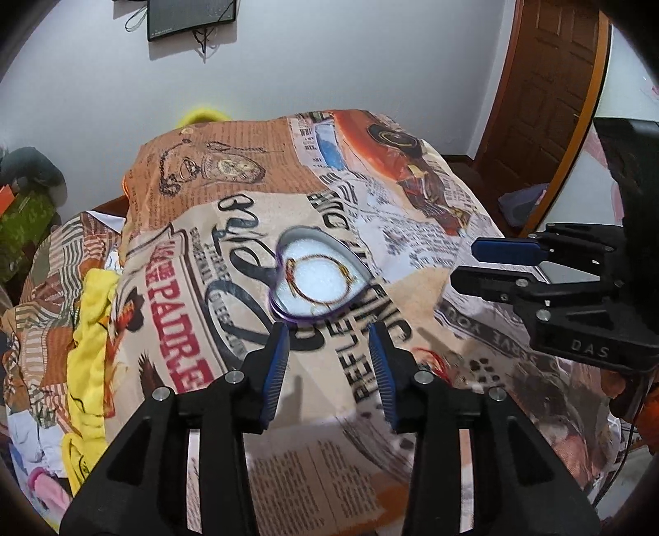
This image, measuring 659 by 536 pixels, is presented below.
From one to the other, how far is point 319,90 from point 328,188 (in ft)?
3.576

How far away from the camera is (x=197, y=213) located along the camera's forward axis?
0.345 m

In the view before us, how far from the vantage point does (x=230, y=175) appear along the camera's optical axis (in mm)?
436

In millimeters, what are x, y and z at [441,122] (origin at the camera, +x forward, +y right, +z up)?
(1575, 851, 1090)

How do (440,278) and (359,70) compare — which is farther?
(359,70)

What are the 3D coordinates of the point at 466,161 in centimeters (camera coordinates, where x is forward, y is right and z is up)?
(193.8, 125.3, 95.4)

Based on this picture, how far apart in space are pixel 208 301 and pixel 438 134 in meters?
2.026

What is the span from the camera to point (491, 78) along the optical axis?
1.309 m

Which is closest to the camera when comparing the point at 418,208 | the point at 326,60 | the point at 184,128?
the point at 418,208

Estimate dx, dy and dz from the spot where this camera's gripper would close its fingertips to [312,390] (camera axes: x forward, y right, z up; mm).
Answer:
(64, -15, -70)

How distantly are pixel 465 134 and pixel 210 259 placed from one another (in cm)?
226.4

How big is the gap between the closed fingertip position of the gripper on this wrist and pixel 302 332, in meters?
0.114

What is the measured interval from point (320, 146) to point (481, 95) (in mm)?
1870

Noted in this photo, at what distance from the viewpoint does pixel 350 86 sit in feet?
3.833

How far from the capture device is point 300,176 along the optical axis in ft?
1.536

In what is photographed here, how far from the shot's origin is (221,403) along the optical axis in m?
0.064

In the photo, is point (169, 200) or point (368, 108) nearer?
point (169, 200)

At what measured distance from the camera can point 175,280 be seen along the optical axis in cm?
23.7

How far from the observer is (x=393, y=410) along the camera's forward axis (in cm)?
7.0

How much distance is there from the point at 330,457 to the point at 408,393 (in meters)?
0.128

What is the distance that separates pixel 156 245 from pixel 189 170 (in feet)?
0.570

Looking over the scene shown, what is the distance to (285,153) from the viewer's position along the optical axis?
563 mm

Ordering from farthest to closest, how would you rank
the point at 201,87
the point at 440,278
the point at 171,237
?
the point at 201,87 → the point at 171,237 → the point at 440,278

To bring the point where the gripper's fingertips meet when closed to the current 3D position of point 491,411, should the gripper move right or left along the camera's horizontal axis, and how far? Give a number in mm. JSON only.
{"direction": "right", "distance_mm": 49}

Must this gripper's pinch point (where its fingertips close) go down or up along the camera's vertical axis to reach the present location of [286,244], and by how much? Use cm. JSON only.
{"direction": "up", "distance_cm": 5.7}

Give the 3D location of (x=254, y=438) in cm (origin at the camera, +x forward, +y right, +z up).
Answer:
(15.2, -5.7, -13.0)

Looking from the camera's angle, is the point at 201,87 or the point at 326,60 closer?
the point at 201,87
